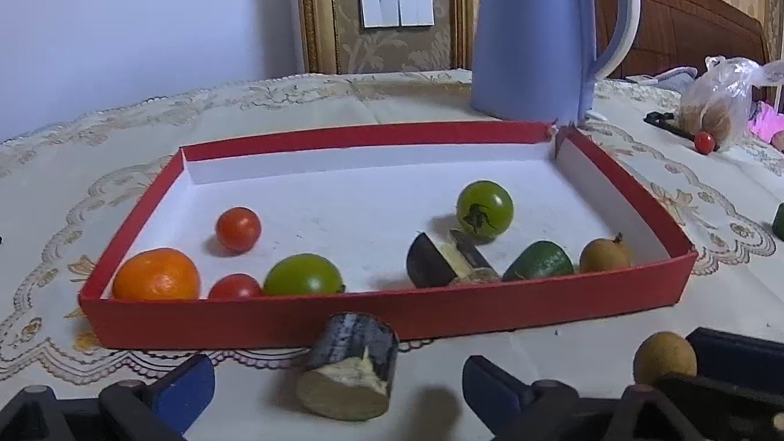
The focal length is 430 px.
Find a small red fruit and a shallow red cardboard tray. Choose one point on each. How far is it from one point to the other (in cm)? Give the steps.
Small red fruit: pixel (237, 284), depth ≈ 19.4 cm
Shallow red cardboard tray: pixel (453, 310), depth ≈ 17.6 cm
Offset across the image ≈ 9.5 cm
Depth offset = 19.4 - 17.6 = 1.8 cm
Distance = sqrt(offset across the image^2 + depth offset^2) = sqrt(9.5^2 + 1.8^2) = 9.7 cm
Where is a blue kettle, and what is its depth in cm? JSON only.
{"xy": [536, 65], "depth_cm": 39.6}
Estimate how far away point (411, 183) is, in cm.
31.3
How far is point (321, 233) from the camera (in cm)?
26.8
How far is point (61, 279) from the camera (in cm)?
24.4
